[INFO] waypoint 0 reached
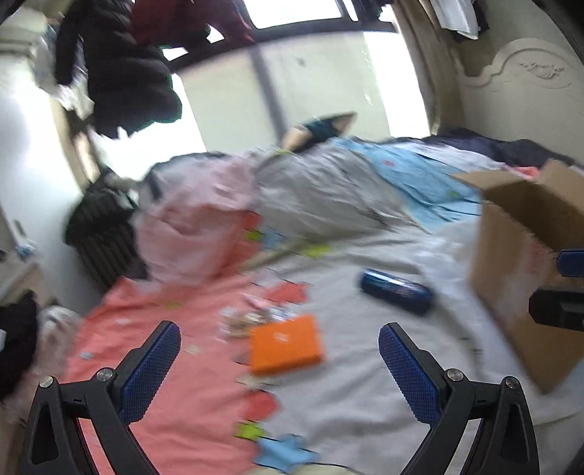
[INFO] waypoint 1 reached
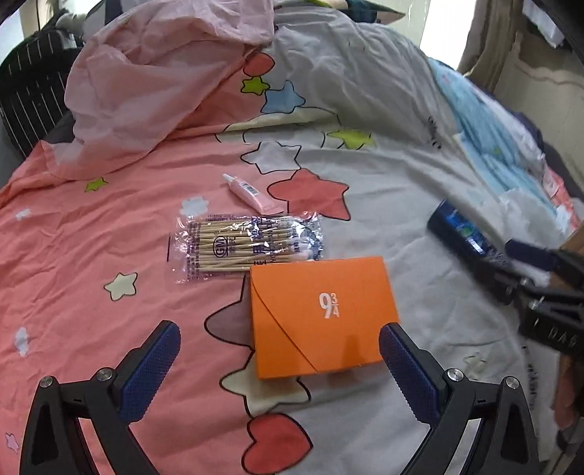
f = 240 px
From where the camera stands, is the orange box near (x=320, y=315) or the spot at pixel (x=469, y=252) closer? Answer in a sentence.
Comparing the orange box near (x=320, y=315) and the spot at pixel (x=469, y=252), the smaller distance from the camera belongs to the orange box near (x=320, y=315).
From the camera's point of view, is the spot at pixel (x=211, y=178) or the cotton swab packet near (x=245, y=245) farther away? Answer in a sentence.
Seen from the camera, of the cotton swab packet near (x=245, y=245) and the spot at pixel (x=211, y=178) the further one is the spot at pixel (x=211, y=178).
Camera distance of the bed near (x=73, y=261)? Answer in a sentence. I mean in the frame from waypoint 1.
Along the camera's viewing axis, the bed near (x=73, y=261) is 16.4 centimetres out.
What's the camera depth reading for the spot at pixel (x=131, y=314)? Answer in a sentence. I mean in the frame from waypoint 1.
The spot at pixel (x=131, y=314) appears at a camera distance of 14.8 centimetres.
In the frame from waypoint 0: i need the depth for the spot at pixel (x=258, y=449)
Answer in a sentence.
From where the picture was taken, the spot at pixel (x=258, y=449) is about 19.3 centimetres away.
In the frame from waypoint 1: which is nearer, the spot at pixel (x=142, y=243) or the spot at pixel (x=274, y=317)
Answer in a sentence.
Measured from the camera, the closer of the spot at pixel (x=142, y=243) and the spot at pixel (x=274, y=317) is the spot at pixel (x=274, y=317).
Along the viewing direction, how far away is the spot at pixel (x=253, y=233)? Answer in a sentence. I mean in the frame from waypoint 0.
Looking through the camera, the spot at pixel (x=253, y=233) is about 57.0 centimetres away.
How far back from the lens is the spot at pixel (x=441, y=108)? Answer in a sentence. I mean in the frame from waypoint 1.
Seen from the camera, the spot at pixel (x=441, y=108) lies at a depth of 36.0 centimetres.
